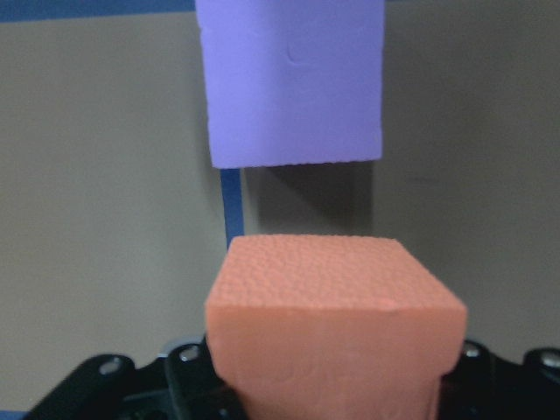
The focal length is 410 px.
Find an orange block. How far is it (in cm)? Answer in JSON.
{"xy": [329, 327], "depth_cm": 9.2}
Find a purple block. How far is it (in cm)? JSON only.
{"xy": [292, 66], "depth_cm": 13.4}
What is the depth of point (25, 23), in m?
0.20
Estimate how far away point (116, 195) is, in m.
0.22
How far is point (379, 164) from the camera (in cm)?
20.2
